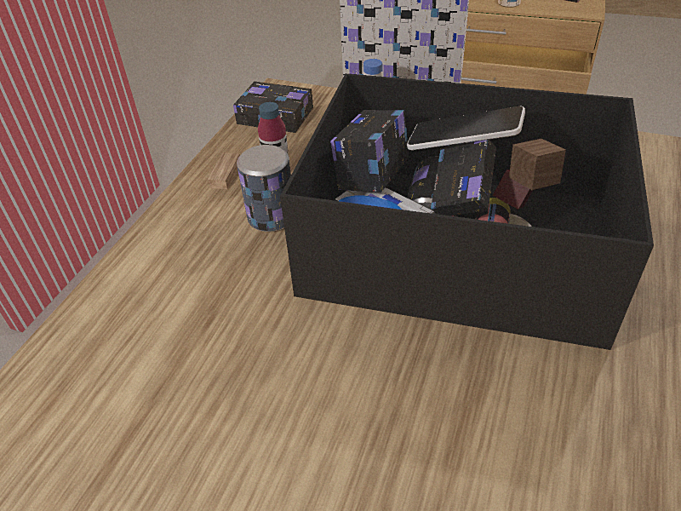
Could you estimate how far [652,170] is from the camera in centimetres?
99.6

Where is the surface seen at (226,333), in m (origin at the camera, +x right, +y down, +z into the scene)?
(-0.144, 0.099, 0.789)

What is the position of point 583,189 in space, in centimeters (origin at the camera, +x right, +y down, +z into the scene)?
(37.0, -10.0, 94.5)

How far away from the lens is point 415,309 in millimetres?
785

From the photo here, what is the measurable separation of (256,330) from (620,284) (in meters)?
0.432

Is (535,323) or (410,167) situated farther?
(410,167)

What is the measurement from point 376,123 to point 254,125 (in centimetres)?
35.8

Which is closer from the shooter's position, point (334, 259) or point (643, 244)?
point (643, 244)

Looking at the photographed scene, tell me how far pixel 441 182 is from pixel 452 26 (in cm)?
33.6

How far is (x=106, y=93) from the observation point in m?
2.180

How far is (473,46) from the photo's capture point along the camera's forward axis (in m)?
2.532

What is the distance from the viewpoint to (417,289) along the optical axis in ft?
2.493

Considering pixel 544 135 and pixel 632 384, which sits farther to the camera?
pixel 544 135

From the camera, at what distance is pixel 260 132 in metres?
0.972

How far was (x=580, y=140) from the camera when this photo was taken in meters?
0.892

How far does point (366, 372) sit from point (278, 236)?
277 millimetres

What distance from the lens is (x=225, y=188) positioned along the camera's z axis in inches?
39.70
